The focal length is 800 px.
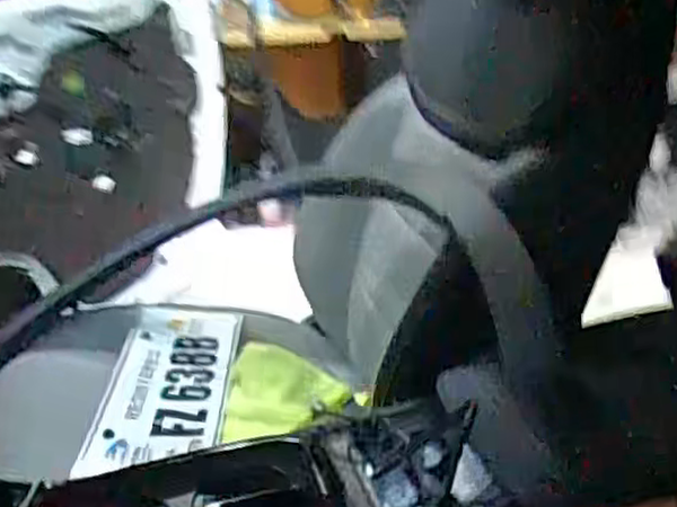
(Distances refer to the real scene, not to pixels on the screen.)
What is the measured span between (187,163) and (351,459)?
5.247 feet

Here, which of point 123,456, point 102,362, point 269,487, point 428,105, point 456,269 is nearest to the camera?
point 269,487

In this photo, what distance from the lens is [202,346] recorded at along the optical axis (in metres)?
1.11

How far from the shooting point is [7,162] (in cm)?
151.3

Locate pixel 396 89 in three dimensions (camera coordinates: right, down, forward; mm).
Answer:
(82, -226, 1111)

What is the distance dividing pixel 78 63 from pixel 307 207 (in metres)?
0.93

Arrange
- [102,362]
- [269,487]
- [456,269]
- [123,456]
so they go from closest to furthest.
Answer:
1. [269,487]
2. [456,269]
3. [123,456]
4. [102,362]

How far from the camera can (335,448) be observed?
70.9cm

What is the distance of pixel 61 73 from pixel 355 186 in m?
1.00

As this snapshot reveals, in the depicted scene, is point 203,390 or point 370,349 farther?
point 370,349

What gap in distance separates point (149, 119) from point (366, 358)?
1.05 m

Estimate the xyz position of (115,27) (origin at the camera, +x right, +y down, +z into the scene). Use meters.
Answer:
(-0.479, -0.491, 1.822)

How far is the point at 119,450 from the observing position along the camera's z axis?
895 mm

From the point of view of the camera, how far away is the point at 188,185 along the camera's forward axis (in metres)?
2.21

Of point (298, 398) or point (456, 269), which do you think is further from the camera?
point (298, 398)

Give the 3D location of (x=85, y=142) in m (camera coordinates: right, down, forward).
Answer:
(-0.512, -0.226, 1.709)

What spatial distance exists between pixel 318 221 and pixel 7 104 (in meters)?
0.81

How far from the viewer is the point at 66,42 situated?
166.2cm

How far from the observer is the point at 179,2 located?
2064mm

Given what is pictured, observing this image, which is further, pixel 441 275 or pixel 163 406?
pixel 163 406

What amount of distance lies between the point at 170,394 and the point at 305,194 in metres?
0.30

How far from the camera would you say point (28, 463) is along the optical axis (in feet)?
3.70

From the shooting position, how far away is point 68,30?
1.64 m
